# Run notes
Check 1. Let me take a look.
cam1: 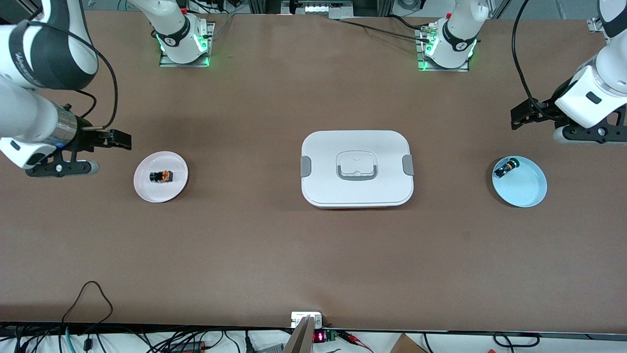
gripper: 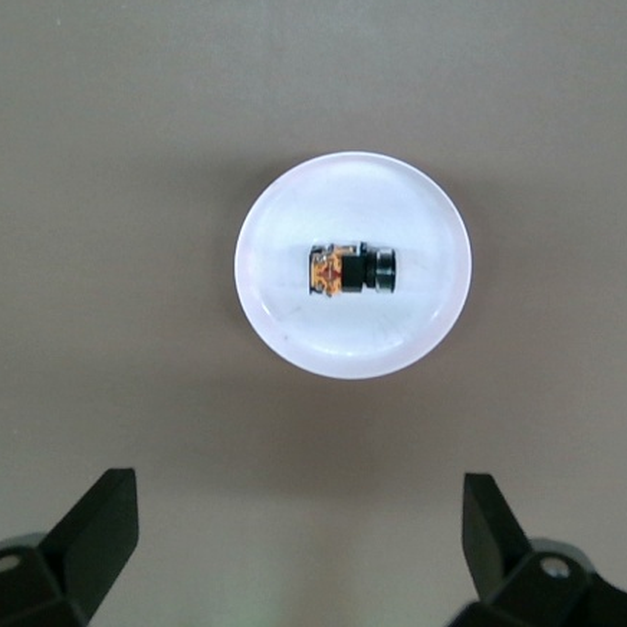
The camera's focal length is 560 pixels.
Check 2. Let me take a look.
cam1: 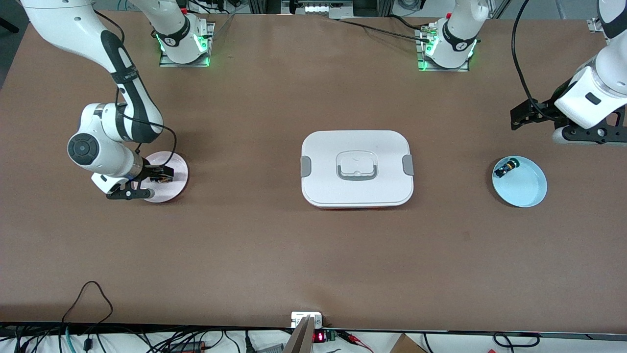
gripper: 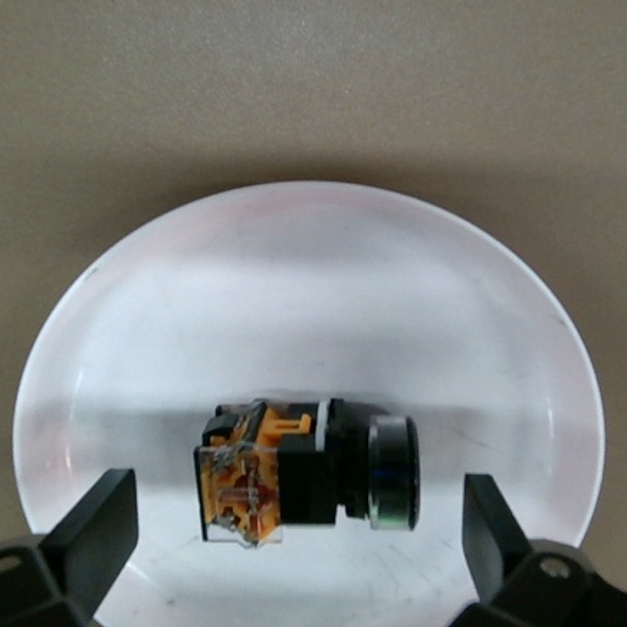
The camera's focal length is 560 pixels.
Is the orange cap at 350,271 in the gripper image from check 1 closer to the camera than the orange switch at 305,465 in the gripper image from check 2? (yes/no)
no
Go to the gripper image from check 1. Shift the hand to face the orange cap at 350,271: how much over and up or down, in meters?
0.020 right / 0.039 up
